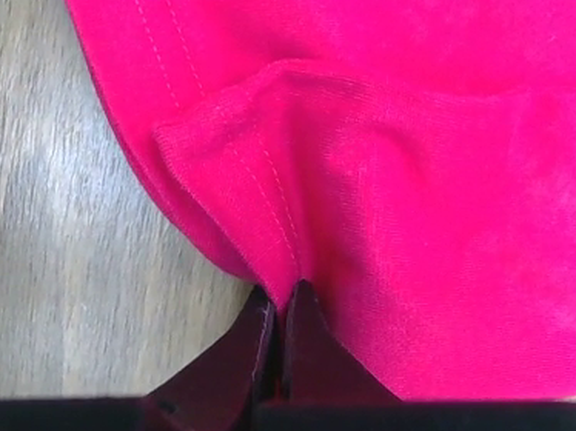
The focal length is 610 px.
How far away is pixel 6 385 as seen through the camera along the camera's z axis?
162mm

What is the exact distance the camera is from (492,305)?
156 mm

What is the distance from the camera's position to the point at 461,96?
0.469 ft

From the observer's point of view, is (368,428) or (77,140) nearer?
(368,428)

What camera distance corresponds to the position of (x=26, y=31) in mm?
141

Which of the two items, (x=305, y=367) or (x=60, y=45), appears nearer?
(x=305, y=367)

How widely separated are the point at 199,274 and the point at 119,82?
0.05 m

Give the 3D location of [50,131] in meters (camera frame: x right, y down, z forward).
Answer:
(-0.057, -0.020, 0.147)

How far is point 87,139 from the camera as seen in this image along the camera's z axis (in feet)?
0.48

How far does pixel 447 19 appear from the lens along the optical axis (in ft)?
0.47

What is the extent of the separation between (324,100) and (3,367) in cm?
10.8

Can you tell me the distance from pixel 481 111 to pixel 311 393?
0.09m

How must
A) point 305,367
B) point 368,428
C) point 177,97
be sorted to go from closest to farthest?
point 368,428, point 305,367, point 177,97

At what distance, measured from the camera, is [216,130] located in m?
0.14

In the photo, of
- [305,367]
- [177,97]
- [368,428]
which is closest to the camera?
[368,428]

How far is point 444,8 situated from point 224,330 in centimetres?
9.8

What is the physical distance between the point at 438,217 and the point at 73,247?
0.09m

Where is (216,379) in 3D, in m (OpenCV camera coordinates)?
(-0.010, 0.024, 0.087)

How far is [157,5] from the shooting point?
0.14 meters

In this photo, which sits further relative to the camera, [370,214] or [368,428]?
[370,214]

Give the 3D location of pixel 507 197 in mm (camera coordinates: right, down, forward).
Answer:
(55, -4, 150)

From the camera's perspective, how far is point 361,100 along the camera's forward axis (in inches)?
5.47

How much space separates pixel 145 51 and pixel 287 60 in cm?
3.2
